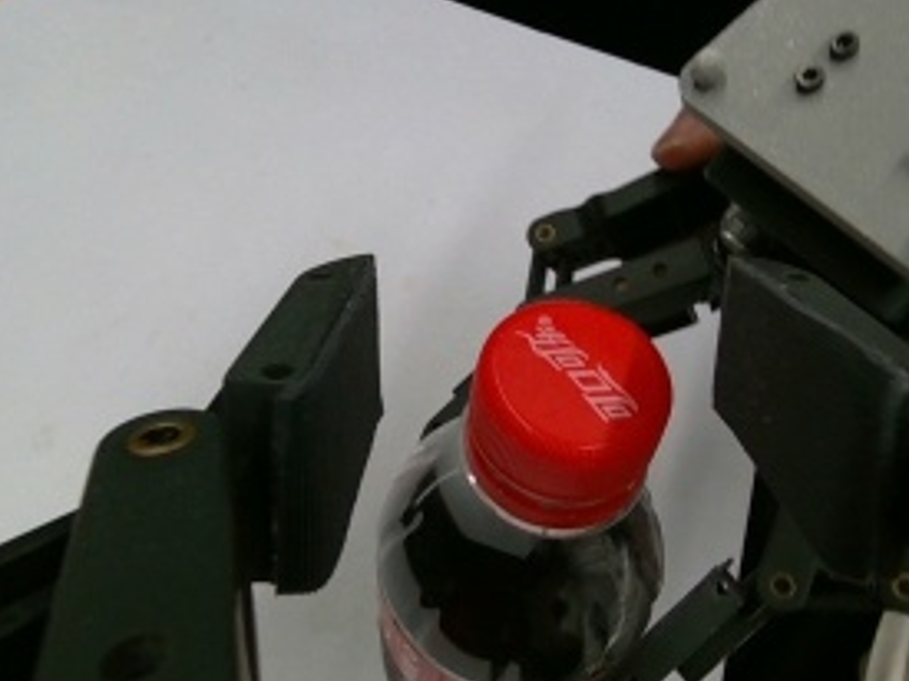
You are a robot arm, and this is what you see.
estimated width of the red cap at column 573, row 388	3.1 cm
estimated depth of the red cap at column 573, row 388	11.7 cm
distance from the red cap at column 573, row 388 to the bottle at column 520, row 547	3.6 cm
